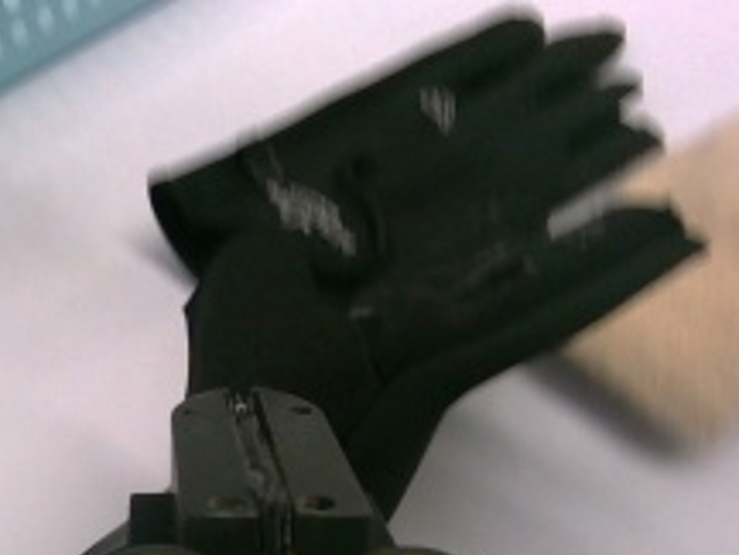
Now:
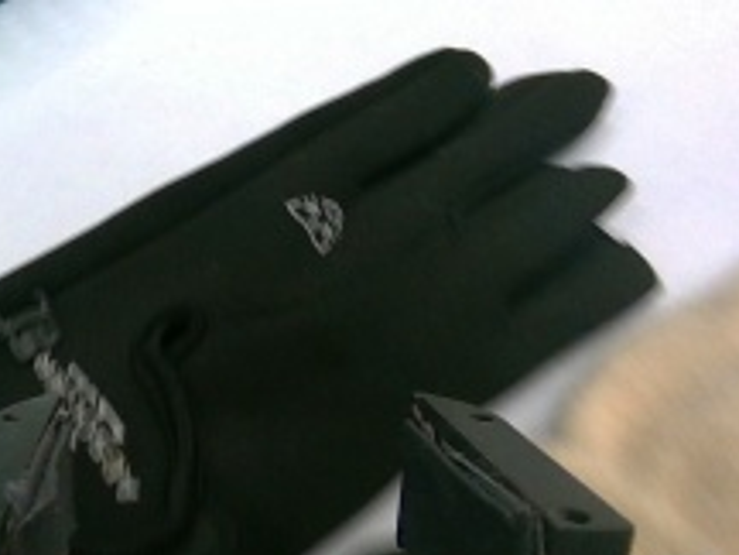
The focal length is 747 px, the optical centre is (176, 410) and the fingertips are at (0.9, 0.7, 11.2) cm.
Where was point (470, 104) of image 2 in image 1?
[530, 48]
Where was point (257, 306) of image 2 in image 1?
[409, 153]
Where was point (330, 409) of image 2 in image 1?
[464, 205]
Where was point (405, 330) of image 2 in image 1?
[504, 164]
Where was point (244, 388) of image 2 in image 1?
[409, 194]
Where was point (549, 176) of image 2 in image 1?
[585, 84]
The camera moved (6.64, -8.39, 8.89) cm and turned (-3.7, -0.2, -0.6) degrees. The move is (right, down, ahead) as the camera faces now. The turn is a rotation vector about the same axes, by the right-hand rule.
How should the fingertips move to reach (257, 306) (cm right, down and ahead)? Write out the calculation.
Match in image 1: (409, 153)
Lens distortion: small
With the camera's turn undone = (409, 153) rotated by (3.7, 0.2, 0.6) degrees = (421, 100)
Parallax in y = 100 - 306 = -206 px
Pixels from centre = 100 - 410 = -310 px
Depth = (focal length · move down - pixels from centre · move ahead) / parallax = (747 · (-8.39) - (-310) · 8.89) / (-206) = (-6267.33 - (-2755.9)) / (-206) = -3511.43 / (-206) = 17.0 cm
Right of the camera = (x - centre x) · depth / focal length = (257 - 176) · 17.0 / 747 = 1.8 cm
Down from the camera = (y - centre y) · depth / focal length = (306 - 410) · 17.0 / 747 = -2.4 cm
From the fingertips = (right, down, depth) - fingertips = (1.8, -2.4, 17.0) - (0.9, 0.7, 11.2) = (0.9, -3.1, 5.8) cm
Between the fingers? no
